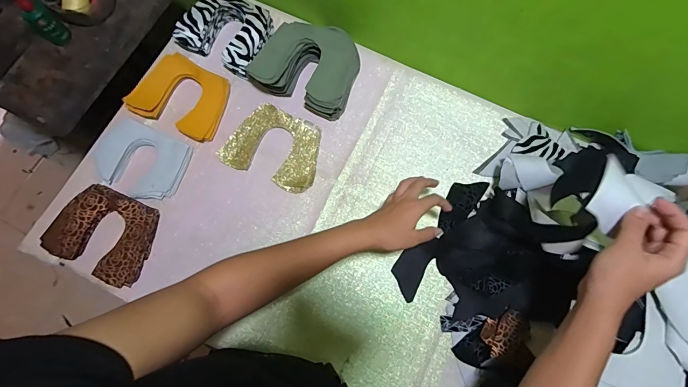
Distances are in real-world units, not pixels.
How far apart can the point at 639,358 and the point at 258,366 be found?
0.48m

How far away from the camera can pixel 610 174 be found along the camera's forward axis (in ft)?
1.23

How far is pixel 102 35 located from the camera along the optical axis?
71.3 cm

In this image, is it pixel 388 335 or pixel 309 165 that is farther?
pixel 309 165

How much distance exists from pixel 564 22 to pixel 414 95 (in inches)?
10.25

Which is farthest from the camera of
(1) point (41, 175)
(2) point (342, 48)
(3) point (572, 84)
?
(1) point (41, 175)

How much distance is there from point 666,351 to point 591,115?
354mm

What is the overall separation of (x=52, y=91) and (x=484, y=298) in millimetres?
883

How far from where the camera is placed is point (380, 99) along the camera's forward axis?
67.4cm

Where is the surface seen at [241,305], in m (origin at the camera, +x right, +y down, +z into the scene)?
(-0.114, 0.124, 0.395)

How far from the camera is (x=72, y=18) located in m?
0.68

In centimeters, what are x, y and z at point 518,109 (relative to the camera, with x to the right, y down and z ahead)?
(31.4, -15.2, 64.1)

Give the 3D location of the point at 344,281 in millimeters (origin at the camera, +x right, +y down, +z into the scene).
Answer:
(0, 146, 588)

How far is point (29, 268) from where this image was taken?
1351 millimetres

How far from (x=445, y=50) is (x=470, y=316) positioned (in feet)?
1.44

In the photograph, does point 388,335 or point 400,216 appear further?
point 388,335

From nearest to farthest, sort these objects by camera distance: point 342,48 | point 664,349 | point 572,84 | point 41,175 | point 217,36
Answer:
1. point 664,349
2. point 572,84
3. point 342,48
4. point 217,36
5. point 41,175

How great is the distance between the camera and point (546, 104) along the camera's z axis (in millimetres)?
607

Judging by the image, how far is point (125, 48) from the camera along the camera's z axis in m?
0.72

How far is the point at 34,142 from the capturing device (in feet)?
4.54

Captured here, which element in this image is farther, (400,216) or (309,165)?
(309,165)

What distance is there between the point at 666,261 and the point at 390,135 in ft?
1.39

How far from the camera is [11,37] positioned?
0.70 meters
